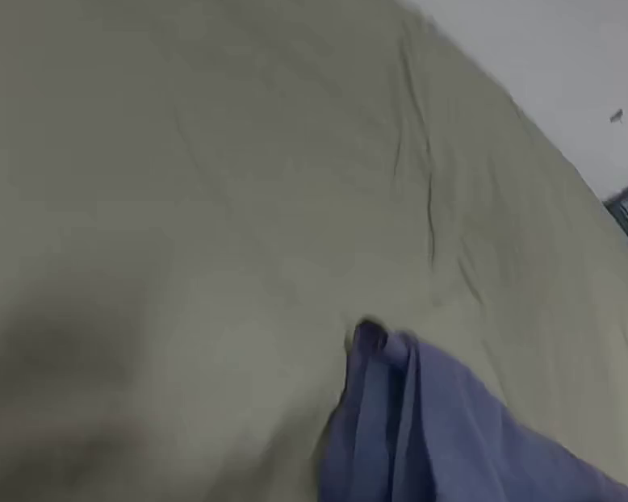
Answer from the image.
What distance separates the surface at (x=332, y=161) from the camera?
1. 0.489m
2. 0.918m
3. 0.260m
3

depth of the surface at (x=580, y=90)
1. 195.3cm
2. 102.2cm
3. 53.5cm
2

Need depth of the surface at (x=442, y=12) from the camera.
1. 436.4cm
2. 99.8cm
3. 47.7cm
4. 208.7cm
2

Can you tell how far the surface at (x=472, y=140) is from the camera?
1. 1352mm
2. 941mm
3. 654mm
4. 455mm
4

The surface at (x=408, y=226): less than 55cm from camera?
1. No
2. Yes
2

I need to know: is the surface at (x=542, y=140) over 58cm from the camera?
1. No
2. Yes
2

